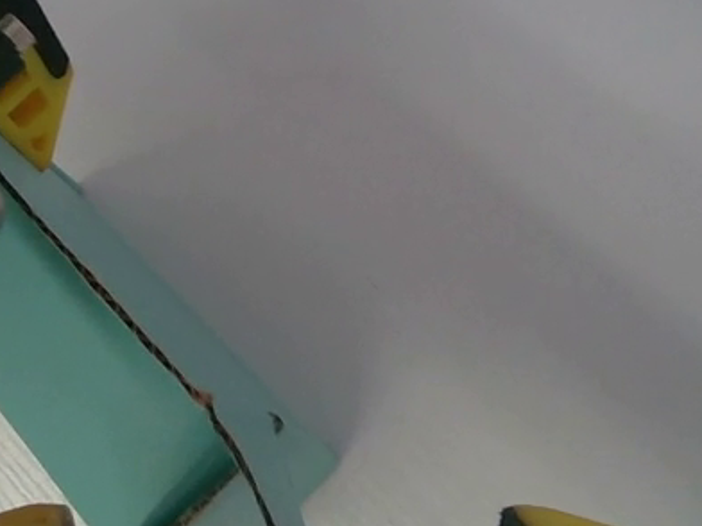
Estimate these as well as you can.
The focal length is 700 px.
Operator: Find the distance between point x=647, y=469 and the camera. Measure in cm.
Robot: 22.0 centimetres
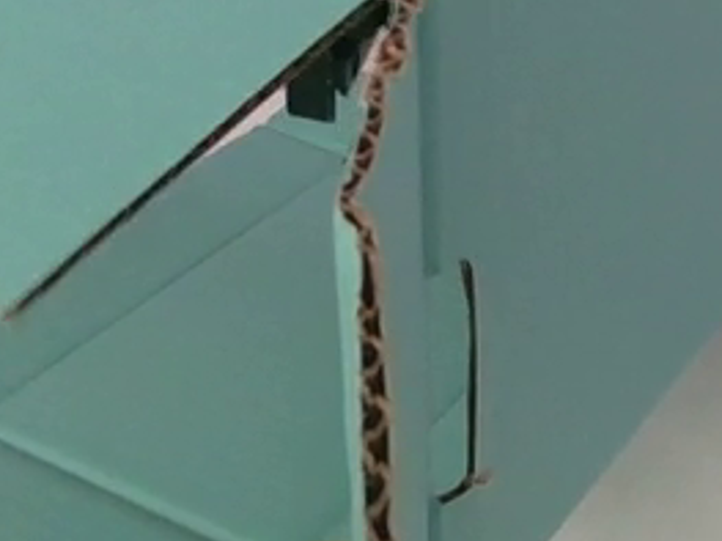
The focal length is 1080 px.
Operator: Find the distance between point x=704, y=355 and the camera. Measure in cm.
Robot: 29.5 centimetres
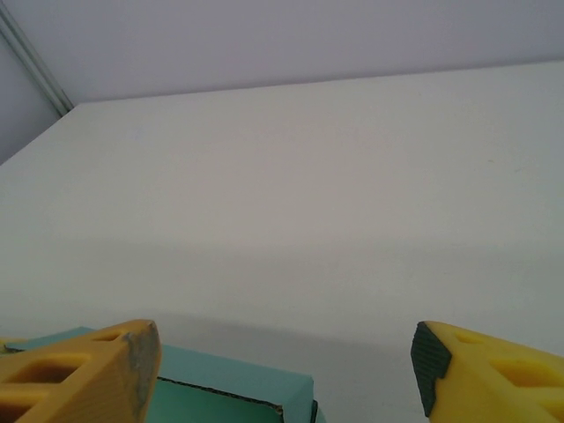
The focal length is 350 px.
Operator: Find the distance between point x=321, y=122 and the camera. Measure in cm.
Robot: 51.2 centimetres
